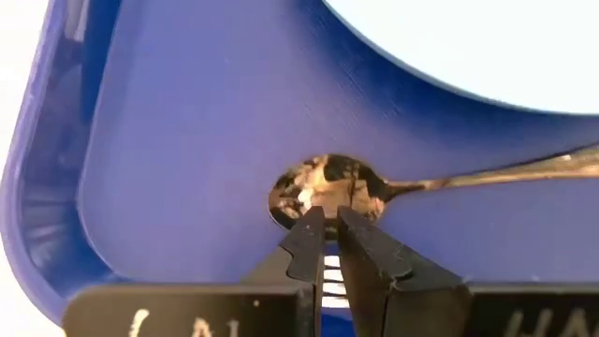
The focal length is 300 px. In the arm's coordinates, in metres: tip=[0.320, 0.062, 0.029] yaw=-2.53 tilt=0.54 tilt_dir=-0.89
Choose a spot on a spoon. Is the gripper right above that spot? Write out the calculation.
Spoon: at (333, 181)
Where the gripper would land: (327, 226)
Offset right in the picture ~ 0.003 m
Offset up in the picture ~ 0.021 m
Picture right, in the arm's axes = (cos(yaw), sin(yaw)) = (cos(-2.53), sin(-2.53)) = (-0.819, -0.574)
Picture up, in the arm's axes = (-sin(yaw), cos(yaw)) = (0.574, -0.819)
Move = offset right * picture right + offset up * picture up = 0.003 * (-0.819, -0.574) + 0.021 * (0.574, -0.819) = (0.010, -0.019) m
Goal = tip + move = (0.320, 0.062) + (0.010, -0.019) = (0.330, 0.043) m
Distance to move = sqrt(0.010**2 + (-0.019)**2) = 0.021 m
Lined up (within 0.02 m)? 0.021 >= 0.02, so no
